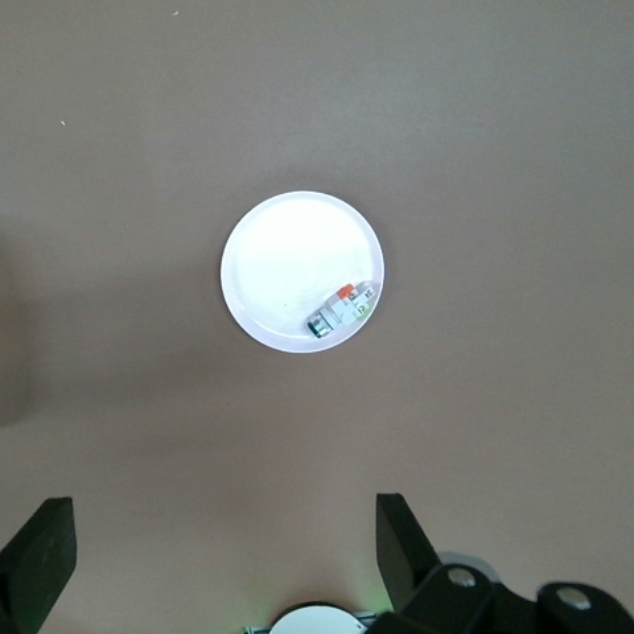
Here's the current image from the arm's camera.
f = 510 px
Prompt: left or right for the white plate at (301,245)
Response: right

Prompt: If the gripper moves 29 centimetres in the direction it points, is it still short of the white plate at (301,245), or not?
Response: yes

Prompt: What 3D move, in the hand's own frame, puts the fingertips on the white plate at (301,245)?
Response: right: 6.3 centimetres, up: 9.5 centimetres, forward: 43.4 centimetres

